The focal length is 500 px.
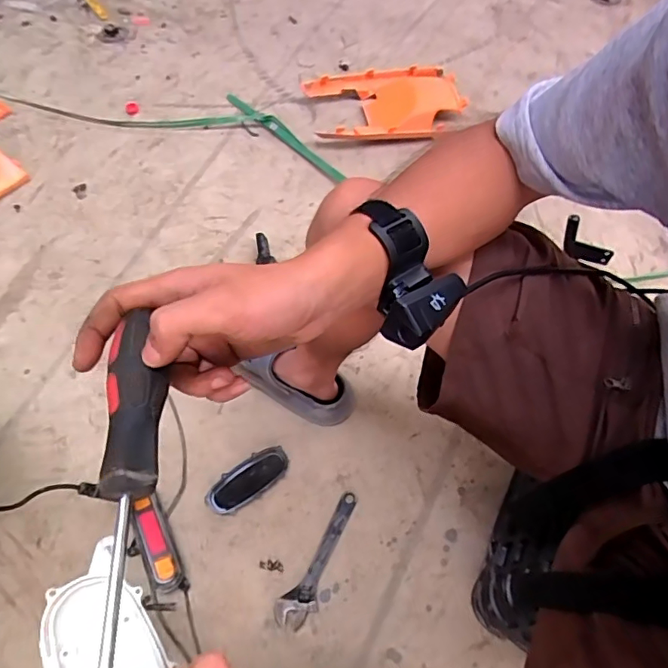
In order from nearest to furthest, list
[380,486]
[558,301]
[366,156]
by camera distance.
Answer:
[558,301]
[380,486]
[366,156]

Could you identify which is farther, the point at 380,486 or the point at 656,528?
the point at 380,486

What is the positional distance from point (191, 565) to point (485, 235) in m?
0.595

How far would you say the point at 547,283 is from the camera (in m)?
0.416

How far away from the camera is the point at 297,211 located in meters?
1.067

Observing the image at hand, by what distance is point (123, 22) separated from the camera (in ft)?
5.013

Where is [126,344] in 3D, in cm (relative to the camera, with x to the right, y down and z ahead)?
(-11.3, 0.6, 27.2)

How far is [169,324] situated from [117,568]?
0.371ft

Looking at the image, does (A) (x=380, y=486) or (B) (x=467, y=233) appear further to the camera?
(A) (x=380, y=486)

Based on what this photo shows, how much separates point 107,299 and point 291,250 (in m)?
0.755

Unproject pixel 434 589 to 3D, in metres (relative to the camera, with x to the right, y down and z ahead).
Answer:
(0.137, 0.346, 0.678)

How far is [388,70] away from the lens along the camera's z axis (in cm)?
132.0

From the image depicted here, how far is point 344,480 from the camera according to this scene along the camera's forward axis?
75.4 cm

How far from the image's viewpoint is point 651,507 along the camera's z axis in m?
0.366

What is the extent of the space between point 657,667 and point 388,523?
42.0 centimetres

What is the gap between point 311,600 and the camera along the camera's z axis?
665 mm

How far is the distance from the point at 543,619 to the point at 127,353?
17.17 inches

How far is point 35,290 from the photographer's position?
0.958 meters

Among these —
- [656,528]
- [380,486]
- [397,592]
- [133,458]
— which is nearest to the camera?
[133,458]

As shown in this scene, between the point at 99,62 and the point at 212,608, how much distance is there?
147.9cm

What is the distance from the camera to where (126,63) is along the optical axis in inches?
55.20

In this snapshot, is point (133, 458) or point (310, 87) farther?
point (310, 87)

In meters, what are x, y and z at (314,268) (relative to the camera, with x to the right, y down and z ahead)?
(-0.012, -0.039, 0.297)
